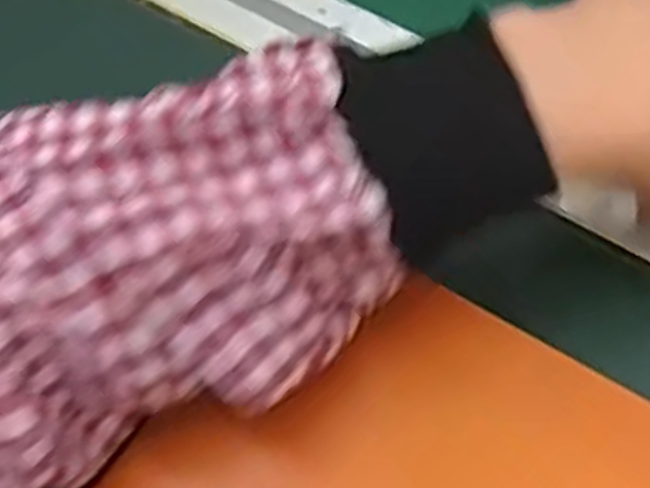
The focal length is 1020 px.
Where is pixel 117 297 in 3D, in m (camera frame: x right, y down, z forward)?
(-0.052, 0.013, 0.263)

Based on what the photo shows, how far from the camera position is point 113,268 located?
0.847 ft

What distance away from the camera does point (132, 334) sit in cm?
26.8

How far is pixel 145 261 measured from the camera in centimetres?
25.6

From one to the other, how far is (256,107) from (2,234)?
0.072 m

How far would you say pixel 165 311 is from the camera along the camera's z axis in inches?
10.43

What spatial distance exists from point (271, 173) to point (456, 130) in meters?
0.053

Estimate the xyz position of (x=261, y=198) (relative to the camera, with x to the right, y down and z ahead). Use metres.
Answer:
(-0.016, -0.012, 0.262)

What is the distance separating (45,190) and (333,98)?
0.249ft

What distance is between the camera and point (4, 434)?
258 millimetres

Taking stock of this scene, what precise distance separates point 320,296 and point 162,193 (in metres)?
0.054

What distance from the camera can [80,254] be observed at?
262 millimetres

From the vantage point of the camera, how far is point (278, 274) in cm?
26.7

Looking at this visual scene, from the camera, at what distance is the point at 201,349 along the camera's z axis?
0.897 feet

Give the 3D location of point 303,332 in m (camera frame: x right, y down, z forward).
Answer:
(-0.005, 0.024, 0.280)

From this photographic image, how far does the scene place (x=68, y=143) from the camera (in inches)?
10.38
